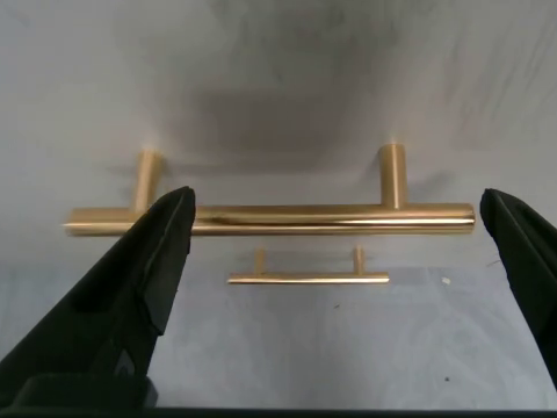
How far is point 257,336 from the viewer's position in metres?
0.53

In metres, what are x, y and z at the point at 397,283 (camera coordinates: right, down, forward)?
(0.164, 0.103, 0.510)

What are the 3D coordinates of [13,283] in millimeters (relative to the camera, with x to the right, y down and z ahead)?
(-404, 115, 618)

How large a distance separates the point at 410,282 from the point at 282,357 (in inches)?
7.88

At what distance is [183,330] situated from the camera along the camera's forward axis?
21.58 inches

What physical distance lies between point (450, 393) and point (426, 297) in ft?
0.40

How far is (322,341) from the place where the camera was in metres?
0.51

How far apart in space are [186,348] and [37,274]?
0.27 m

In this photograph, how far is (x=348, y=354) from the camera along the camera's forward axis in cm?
49.8

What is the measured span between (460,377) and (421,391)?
5.2cm

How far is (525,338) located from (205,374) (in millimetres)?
425

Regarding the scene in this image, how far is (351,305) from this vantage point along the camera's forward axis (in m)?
0.51

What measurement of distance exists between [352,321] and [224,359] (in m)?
0.18

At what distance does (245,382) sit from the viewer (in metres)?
0.51

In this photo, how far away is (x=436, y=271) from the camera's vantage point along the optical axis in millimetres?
505

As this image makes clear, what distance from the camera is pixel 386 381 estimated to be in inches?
18.91

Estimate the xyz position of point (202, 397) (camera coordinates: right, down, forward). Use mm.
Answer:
(-101, 252, 518)

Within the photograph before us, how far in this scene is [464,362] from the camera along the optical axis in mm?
469
